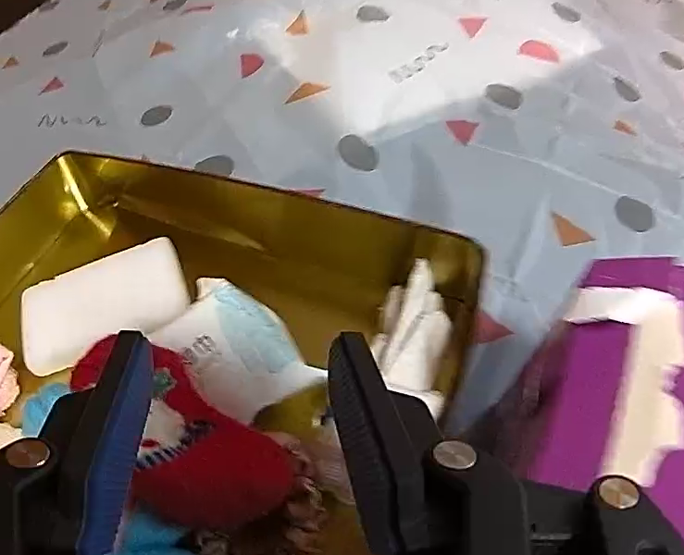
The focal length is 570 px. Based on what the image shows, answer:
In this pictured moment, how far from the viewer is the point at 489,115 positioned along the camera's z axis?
1.362ft

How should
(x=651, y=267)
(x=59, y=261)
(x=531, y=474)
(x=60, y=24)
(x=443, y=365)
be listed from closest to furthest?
1. (x=531, y=474)
2. (x=651, y=267)
3. (x=443, y=365)
4. (x=59, y=261)
5. (x=60, y=24)

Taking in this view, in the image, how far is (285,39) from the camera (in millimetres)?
478

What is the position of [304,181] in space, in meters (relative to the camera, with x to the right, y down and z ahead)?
(-0.025, -0.063, 0.370)

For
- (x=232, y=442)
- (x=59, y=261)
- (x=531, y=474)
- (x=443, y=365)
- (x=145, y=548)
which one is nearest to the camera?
(x=531, y=474)

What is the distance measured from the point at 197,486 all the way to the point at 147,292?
12.6 centimetres

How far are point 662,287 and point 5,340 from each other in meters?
0.338

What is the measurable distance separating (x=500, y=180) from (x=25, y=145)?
38.5 cm

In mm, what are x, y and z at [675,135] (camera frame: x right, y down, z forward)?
(288, -106, 413)

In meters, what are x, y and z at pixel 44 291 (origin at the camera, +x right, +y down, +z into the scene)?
(-0.170, 0.012, 0.298)

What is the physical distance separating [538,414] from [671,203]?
0.270 m

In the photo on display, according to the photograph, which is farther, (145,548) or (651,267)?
(145,548)

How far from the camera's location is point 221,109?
0.426m

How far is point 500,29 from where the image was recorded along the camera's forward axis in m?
0.464

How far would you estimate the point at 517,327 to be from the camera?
12.09 inches

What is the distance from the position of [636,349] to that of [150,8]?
58.9cm

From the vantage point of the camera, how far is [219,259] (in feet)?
1.116

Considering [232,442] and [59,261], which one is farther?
[59,261]

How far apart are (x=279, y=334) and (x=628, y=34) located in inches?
19.35

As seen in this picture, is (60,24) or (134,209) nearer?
(134,209)

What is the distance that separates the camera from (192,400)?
23.4 centimetres

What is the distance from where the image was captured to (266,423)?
0.250 m

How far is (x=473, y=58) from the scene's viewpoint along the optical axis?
0.448 meters
